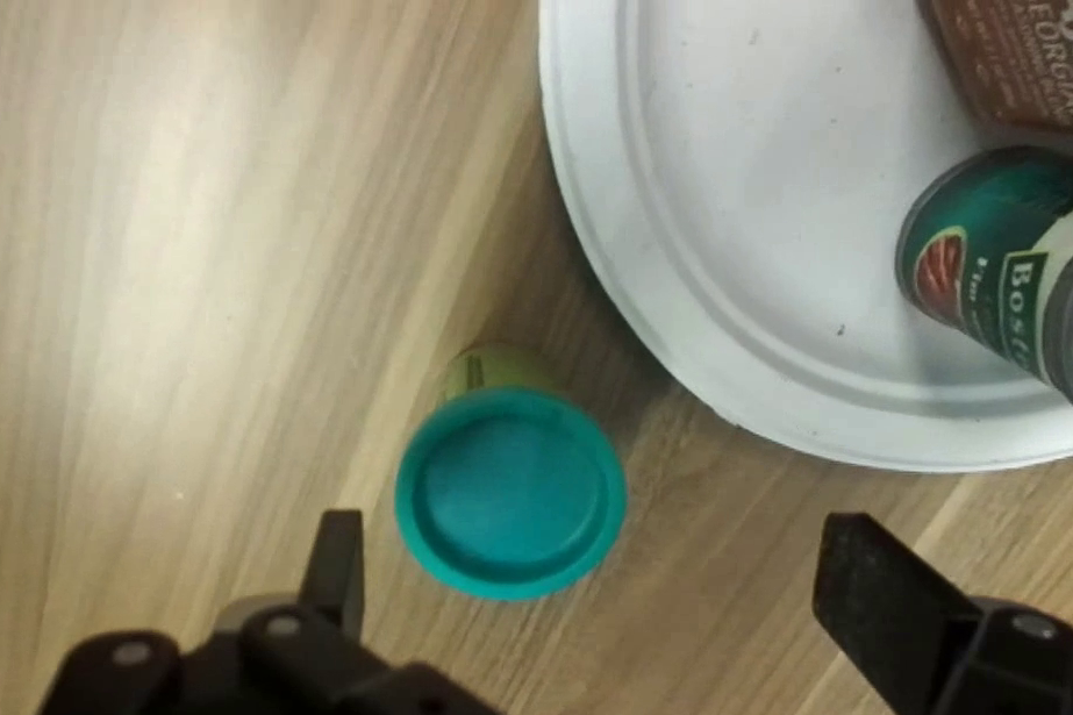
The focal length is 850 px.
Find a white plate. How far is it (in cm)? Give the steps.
Location: (757, 118)
Edge pixels: (632, 323), (987, 142)
Size in pixels = √((987 − 632)² + (323 − 142)²) = 398 px
Real size ≈ 9.5 cm
Distance = focal length × real size ÷ size in pixels = 850 × 9.5 ÷ 398 = 20.3 cm
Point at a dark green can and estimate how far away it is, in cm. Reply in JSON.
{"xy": [1036, 240], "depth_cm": 16.7}
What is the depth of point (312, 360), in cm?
23.3
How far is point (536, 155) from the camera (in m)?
0.21
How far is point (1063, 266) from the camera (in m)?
0.16
